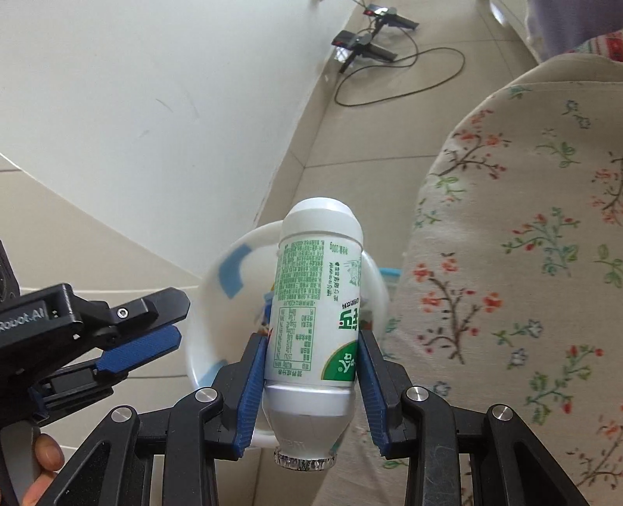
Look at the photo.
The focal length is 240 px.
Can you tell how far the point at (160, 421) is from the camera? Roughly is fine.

around 0.06 m

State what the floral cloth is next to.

The floral cloth is next to the round white container on the floor.

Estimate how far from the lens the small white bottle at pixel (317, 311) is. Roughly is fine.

around 0.10 m

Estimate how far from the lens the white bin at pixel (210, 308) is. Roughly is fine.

around 0.26 m

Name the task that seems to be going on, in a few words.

Dropping a bottle into a bin

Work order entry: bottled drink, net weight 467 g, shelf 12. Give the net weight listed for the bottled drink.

467 g

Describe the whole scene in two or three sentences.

A black gripper with blue pads holds a white bottle with a green and white label above a round white container on a tiled floor. A cream cloth with a floral pattern covers something on the right, and a white wall is on the left. Another black gripper and part of a hand show at the left edge, and a dark cable lies on the floor in the background.

